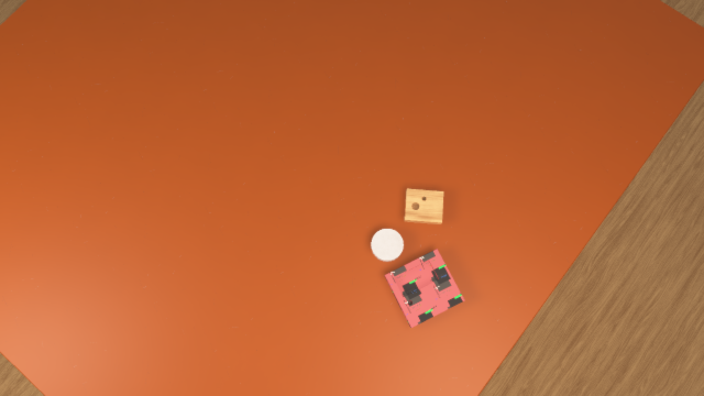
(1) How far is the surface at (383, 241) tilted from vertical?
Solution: About 90°.
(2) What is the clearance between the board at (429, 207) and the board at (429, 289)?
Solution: About 4 centimetres.
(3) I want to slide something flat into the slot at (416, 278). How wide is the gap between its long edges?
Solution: About 3 centimetres.
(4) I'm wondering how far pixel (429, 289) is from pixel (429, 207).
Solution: About 14 centimetres.
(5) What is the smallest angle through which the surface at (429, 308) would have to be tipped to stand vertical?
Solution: About 90°.
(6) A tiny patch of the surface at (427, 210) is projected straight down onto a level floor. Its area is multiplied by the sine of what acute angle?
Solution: About 90°.
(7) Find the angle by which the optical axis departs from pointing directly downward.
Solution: About 14°.
